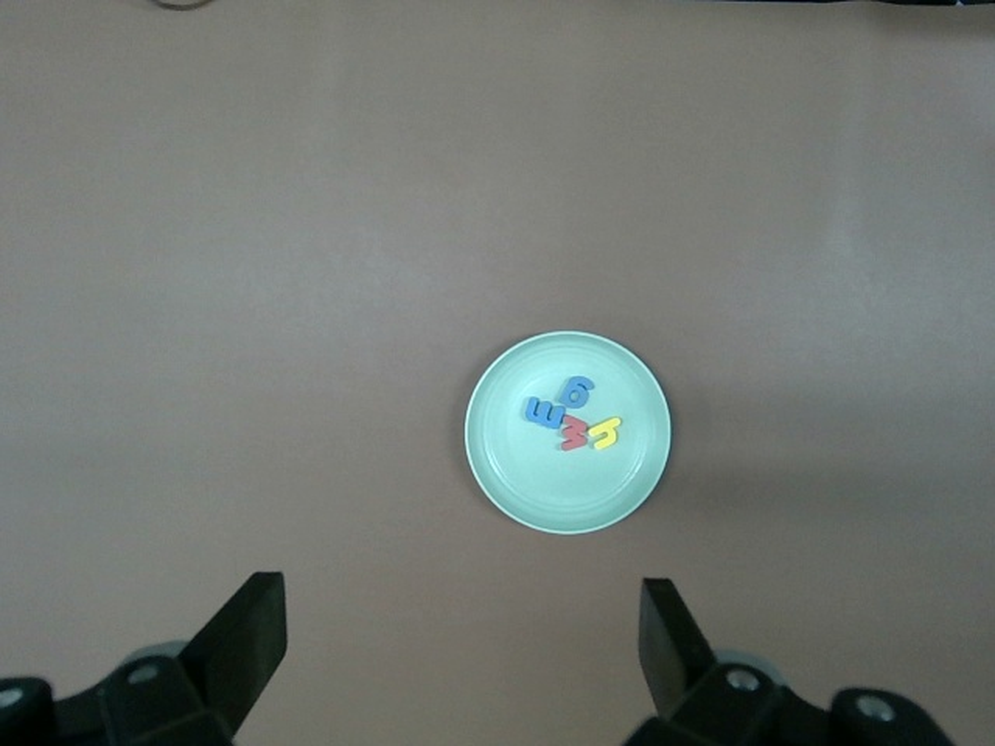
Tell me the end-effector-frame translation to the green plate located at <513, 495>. Right by 2.1 centimetres, then down by 9.3 centimetres, then forward by 43.9 centimetres
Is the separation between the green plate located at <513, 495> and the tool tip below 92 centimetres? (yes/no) Yes
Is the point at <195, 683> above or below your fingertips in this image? Below
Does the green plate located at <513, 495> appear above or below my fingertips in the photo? Above
